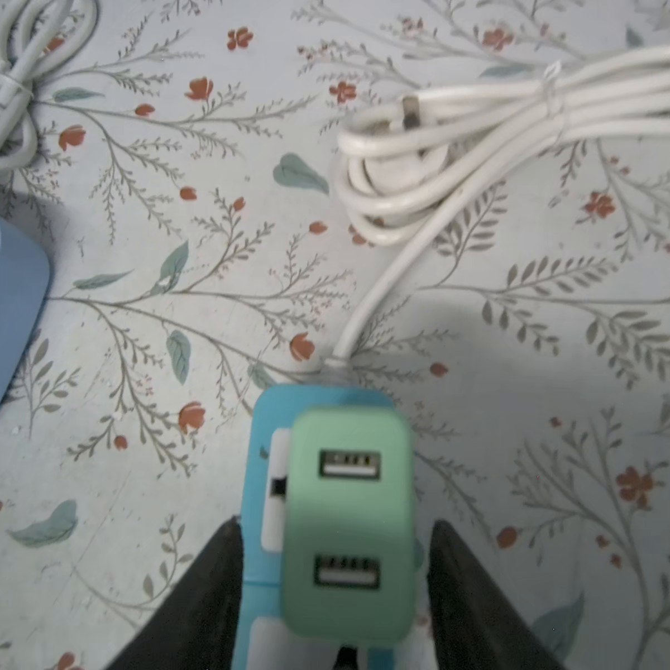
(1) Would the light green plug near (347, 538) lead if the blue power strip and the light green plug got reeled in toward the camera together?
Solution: Yes
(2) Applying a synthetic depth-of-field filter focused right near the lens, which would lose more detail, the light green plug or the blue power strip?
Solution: The blue power strip
